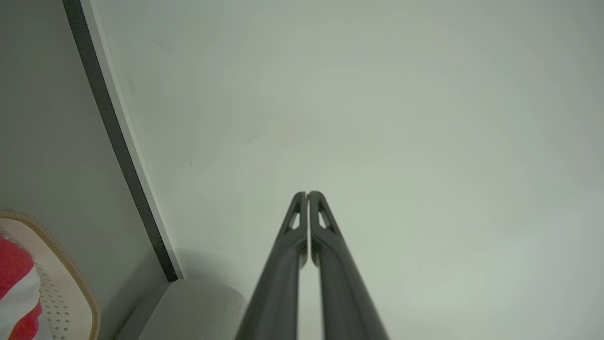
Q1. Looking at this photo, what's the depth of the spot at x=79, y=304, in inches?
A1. 14.4 in, roughly.

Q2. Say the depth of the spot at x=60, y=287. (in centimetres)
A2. Roughly 34.7 cm.

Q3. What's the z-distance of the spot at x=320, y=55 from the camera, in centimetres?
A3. Estimated at 48.5 cm.

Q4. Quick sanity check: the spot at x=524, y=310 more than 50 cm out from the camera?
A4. yes

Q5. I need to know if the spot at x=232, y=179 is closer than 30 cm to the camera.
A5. no

